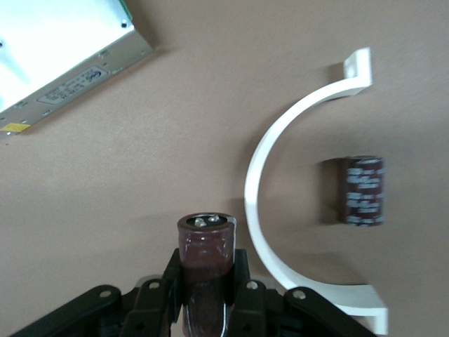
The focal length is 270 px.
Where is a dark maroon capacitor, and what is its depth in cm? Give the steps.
Position in the image: (360, 184)
Edge pixels: (360, 225), (361, 156)
Apparent span = √((361 - 360)² + (225 - 156)²) = 69 px
True span ≈ 4.6 cm
Distance from the camera = focal length · true span / apparent span = 270 · 4.6 / 69 = 18.0 cm
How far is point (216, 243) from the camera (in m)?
0.13
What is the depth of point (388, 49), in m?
0.20
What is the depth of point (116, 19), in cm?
16.3
